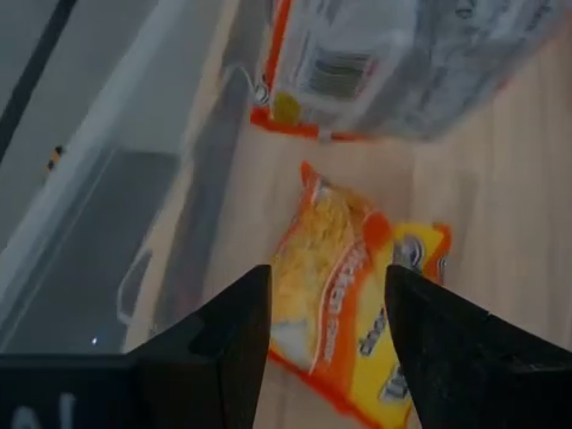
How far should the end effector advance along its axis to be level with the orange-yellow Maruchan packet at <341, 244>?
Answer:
About 3.1in.
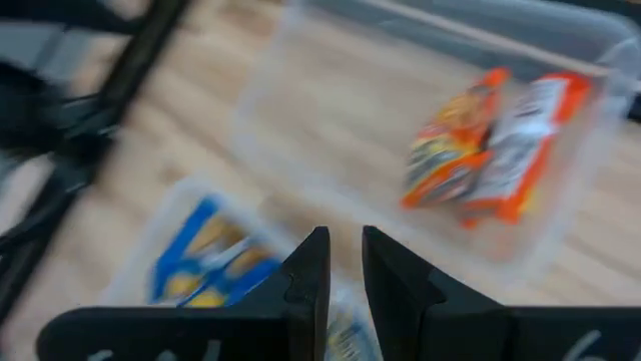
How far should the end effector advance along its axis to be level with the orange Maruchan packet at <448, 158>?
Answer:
About 6.9in.
